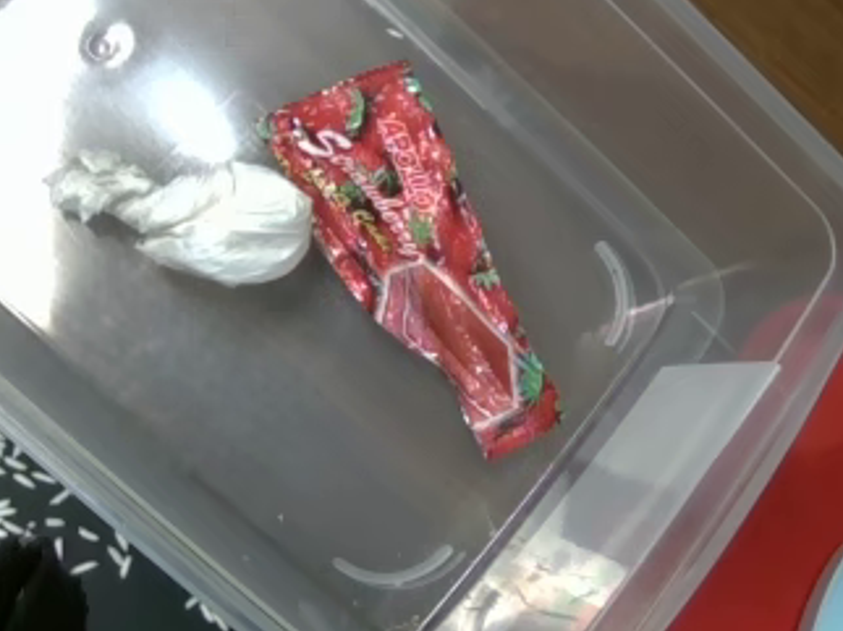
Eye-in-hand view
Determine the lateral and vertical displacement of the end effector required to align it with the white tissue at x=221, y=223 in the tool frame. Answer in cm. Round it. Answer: left: 8 centimeters, then down: 2 centimeters
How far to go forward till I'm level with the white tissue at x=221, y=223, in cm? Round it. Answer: 16 centimeters
